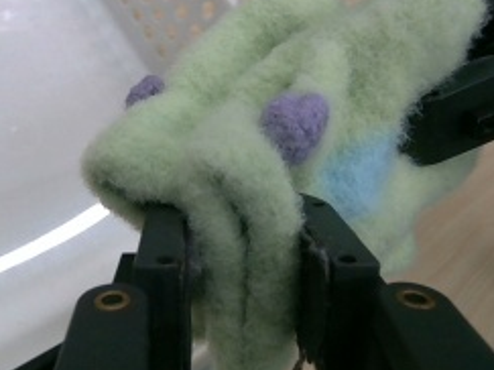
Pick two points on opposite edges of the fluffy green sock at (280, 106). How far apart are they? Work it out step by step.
Physical span: about 8.9 cm
Endpoints: (211, 27), (410, 253)
Span in pixels = sqrt((410 - 211)^2 + (253 - 27)^2) = 301 px
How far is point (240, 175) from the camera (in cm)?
7.9
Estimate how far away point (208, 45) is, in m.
0.117
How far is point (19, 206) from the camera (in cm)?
21.8
